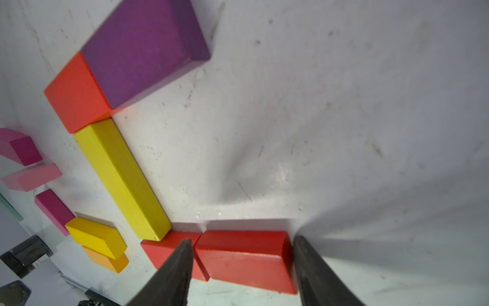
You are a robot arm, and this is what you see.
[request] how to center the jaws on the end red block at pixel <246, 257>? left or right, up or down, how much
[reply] Right: 2 millimetres, down: 6 millimetres.
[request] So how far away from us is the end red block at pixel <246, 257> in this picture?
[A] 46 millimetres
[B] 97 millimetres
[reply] [B] 97 millimetres
